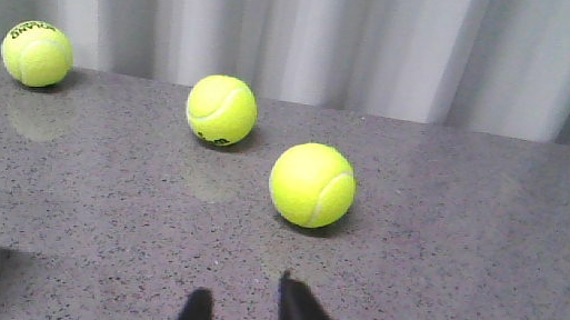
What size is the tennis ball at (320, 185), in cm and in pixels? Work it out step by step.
Physical size ~ 6.5 cm
Edges: (269, 185), (355, 185)
Apparent size = 355 - 269 = 86 px
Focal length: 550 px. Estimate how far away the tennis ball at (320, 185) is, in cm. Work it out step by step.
Depth = focal length * physical size / apparent size = 550 * 6.5 / 86 = 41.6 cm
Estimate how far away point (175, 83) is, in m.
0.65
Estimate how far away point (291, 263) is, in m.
0.40
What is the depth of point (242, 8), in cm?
62.0
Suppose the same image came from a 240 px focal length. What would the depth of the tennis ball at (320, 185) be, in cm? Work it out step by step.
Depth = focal length * physical size / apparent size = 240 * 6.5 / 86 = 18.1 cm
